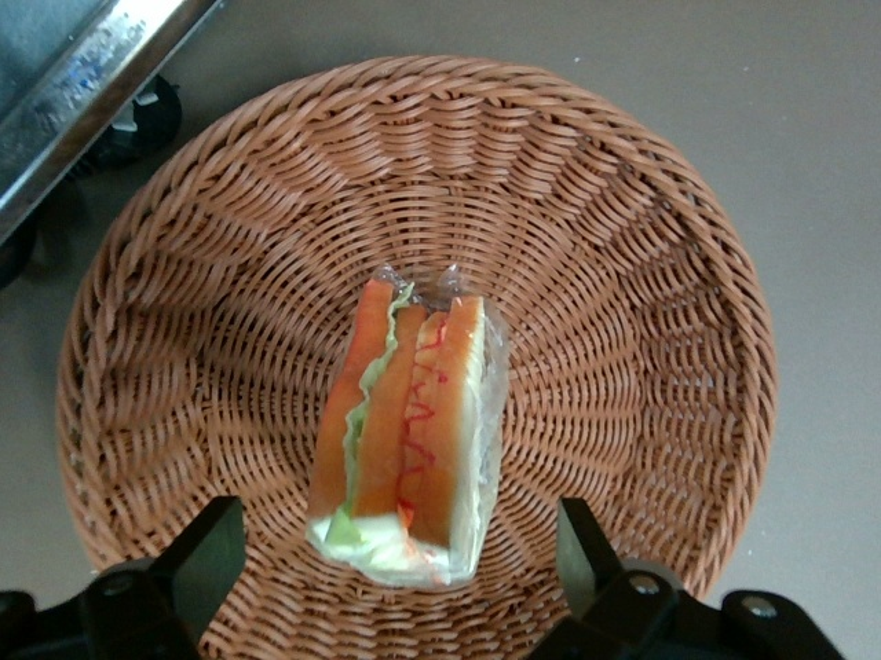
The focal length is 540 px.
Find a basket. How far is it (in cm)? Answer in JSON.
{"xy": [649, 318], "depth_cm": 25.8}
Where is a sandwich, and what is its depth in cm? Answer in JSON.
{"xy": [408, 433], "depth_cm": 16.0}
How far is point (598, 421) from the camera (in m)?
0.27
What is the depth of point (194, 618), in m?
0.12
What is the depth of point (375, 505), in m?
0.14
